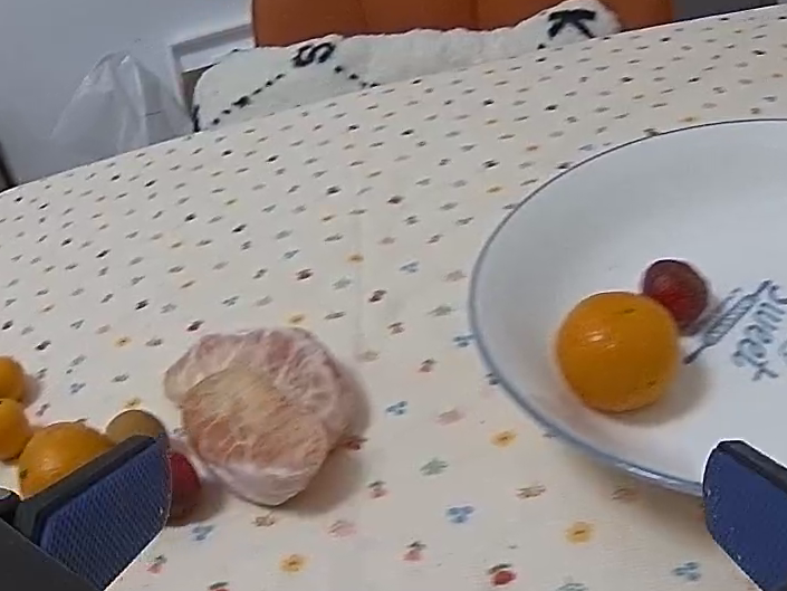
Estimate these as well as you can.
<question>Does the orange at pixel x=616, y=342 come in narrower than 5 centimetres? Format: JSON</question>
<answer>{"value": true}</answer>
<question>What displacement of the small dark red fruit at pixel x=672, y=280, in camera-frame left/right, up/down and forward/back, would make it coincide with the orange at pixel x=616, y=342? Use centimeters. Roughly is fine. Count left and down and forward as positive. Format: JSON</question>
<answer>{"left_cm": 3, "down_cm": 2, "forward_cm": -3}</answer>
